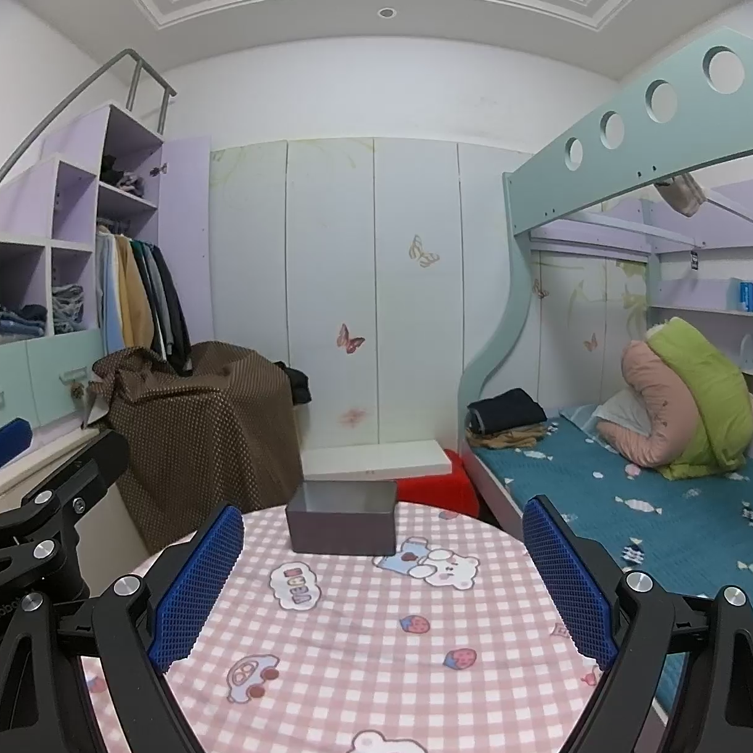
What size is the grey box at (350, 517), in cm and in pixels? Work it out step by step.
Actual span ~ 14.2 cm
Opposite edges: (286, 517), (394, 518)
Apparent span = sqrt((394 - 286)**2 + (518 - 517)**2) = 108 px
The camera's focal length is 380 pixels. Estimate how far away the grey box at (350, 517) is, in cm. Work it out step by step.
Distance from the camera = focal length * actual span / apparent span = 380 * 14.2 / 108 = 50.0 cm
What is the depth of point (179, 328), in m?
1.443
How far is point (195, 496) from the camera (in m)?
0.995
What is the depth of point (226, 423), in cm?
95.3
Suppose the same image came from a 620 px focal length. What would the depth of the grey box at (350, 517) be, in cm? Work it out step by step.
Distance from the camera = focal length * actual span / apparent span = 620 * 14.2 / 108 = 81.5 cm
